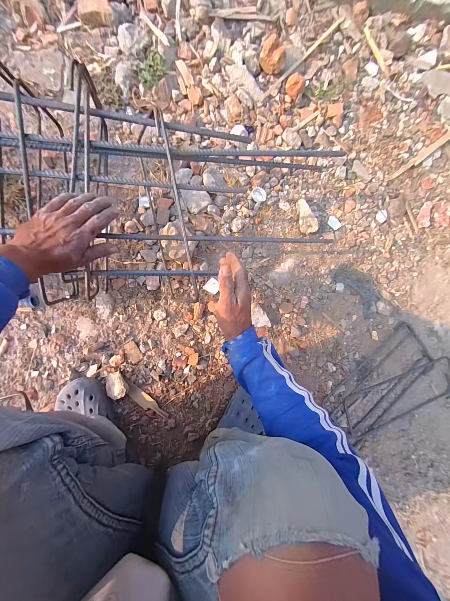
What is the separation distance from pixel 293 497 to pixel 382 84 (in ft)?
3.15

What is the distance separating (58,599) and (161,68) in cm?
89.9

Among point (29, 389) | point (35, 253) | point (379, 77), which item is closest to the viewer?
point (35, 253)

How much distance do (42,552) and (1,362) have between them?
0.49m

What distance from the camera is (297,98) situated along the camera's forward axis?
1.871 feet

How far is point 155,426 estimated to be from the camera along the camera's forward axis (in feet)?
1.67

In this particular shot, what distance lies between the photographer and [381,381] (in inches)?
24.08

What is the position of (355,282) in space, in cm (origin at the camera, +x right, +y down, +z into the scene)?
(37.4, -5.2, 60.9)

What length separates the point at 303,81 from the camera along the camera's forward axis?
1.834 feet

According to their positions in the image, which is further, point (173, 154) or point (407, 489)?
point (407, 489)

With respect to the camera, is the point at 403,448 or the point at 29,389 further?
the point at 403,448

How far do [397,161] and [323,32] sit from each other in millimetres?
401

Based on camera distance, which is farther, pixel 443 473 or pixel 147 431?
pixel 443 473

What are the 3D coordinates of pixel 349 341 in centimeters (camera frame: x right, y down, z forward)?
(35.6, 11.8, 60.7)

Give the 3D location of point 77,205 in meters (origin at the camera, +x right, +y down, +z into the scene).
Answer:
(-0.228, -0.147, 0.329)

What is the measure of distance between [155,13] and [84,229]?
633mm

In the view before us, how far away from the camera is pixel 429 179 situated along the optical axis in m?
0.64

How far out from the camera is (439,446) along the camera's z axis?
0.63 metres

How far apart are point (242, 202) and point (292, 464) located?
0.56 m

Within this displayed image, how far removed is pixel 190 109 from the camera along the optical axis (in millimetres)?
548

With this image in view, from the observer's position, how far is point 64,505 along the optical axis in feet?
0.59

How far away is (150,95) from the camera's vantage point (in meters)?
0.53

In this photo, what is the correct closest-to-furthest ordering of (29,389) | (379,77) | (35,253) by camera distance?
(35,253), (29,389), (379,77)
